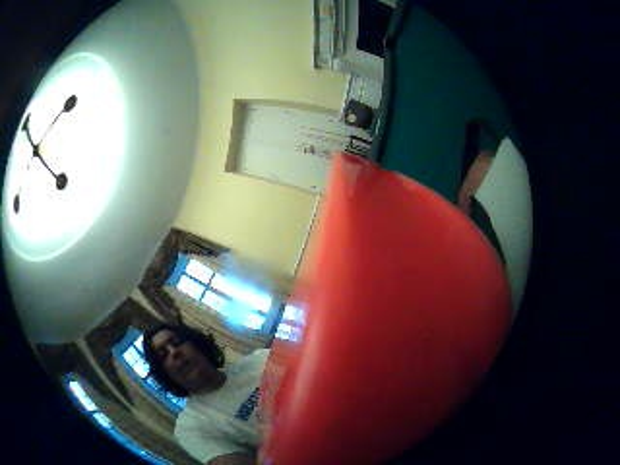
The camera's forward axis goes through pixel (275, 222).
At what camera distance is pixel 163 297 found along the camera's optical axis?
2.107 m

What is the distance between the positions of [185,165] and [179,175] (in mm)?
249

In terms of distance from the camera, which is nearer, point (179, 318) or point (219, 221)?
point (179, 318)

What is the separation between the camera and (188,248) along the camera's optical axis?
8.354 feet

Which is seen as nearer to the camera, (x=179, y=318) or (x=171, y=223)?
(x=179, y=318)

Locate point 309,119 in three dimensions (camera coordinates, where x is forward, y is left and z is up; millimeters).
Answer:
(2319, -612, 1858)

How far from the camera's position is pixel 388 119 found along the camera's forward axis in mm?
474

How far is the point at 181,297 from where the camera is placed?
2155 mm

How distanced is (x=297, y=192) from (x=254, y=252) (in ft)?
4.315

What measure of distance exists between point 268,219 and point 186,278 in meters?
2.383

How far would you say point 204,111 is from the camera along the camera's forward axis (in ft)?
8.039

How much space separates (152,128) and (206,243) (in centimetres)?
237.1

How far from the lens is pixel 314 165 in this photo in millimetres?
2514

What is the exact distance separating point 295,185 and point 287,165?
388 millimetres

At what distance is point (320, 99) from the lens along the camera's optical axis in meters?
1.882

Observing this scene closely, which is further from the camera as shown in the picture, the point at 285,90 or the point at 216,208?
the point at 216,208

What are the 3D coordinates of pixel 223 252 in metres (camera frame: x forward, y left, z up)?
(2.601, 0.920, -0.550)

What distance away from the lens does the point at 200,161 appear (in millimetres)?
2888

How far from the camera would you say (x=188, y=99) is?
2.164 meters

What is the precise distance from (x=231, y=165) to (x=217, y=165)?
27.9cm

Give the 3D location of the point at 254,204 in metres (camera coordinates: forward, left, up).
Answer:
(2.719, 0.365, 0.332)
